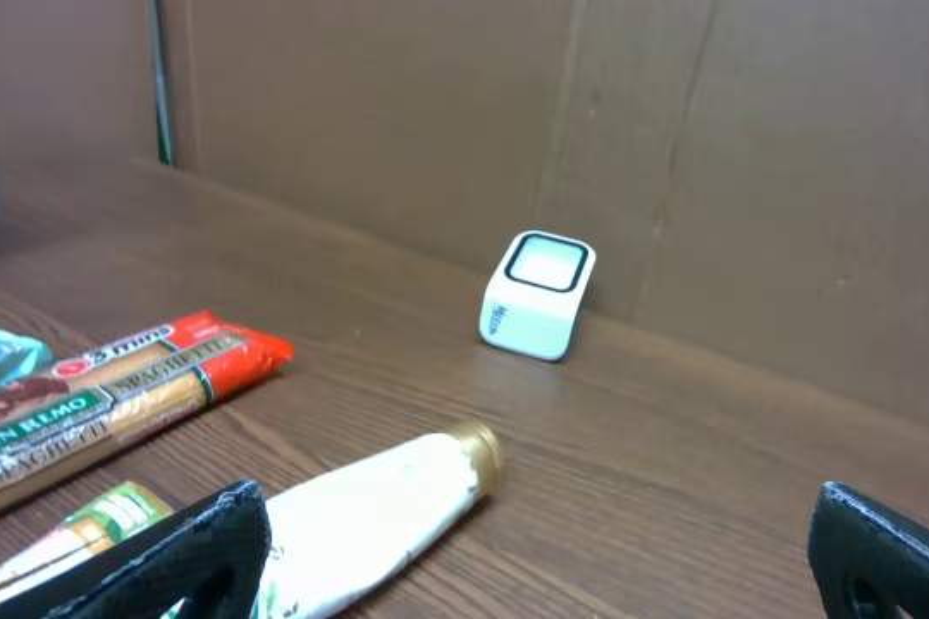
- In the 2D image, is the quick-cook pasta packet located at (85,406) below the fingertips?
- No.
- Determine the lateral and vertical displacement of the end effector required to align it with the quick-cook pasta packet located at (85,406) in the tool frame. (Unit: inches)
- Go 10.5 in left and 4.6 in down.
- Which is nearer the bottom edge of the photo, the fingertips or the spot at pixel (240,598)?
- The spot at pixel (240,598) is closer to the bottom edge than the fingertips.
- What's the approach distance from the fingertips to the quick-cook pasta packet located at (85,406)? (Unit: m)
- Around 0.197 m forward.
